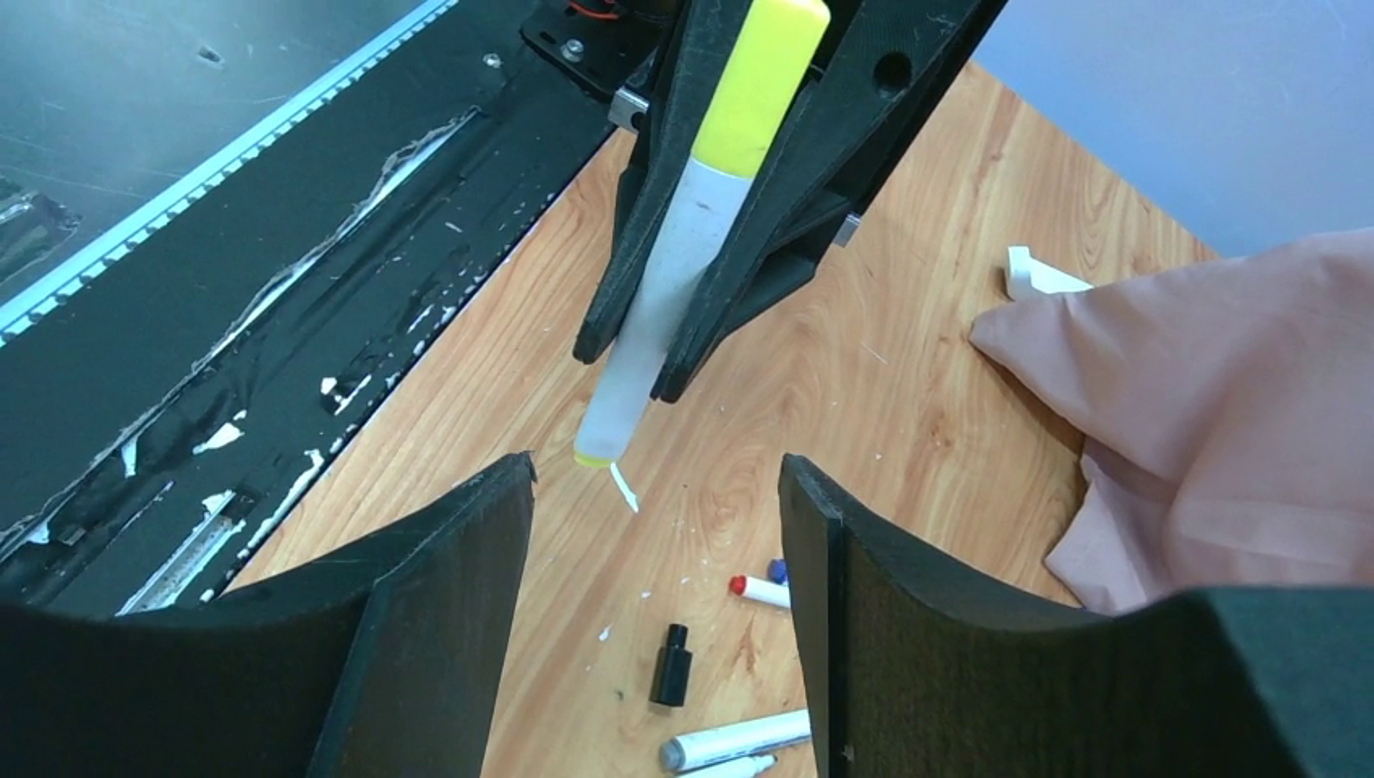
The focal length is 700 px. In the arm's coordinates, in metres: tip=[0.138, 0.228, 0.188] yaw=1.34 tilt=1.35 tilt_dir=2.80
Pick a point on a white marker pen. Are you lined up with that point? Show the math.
White marker pen: pixel (708, 746)
Where the gripper would land if lowered vertically: (480, 596)
Gap right in the picture ≈ 0.100 m
Gap up in the picture ≈ -0.056 m
Picture right, in the arm's axes = (cos(yaw), sin(yaw)) = (cos(1.34), sin(1.34)) = (0.229, 0.973)
Picture up, in the arm's axes = (-sin(yaw), cos(yaw)) = (-0.973, 0.229)
Move = gap right · picture right + gap up · picture up = 0.100 · (0.229, 0.973) + (-0.056) · (-0.973, 0.229) = (0.077, 0.084) m
Target = tip + move = (0.138, 0.228) + (0.077, 0.084) = (0.215, 0.312) m
Length of the move = √(0.077² + 0.084²) = 0.114 m
Lined up (within 0.02 m)? 0.114 ≥ 0.02, so no
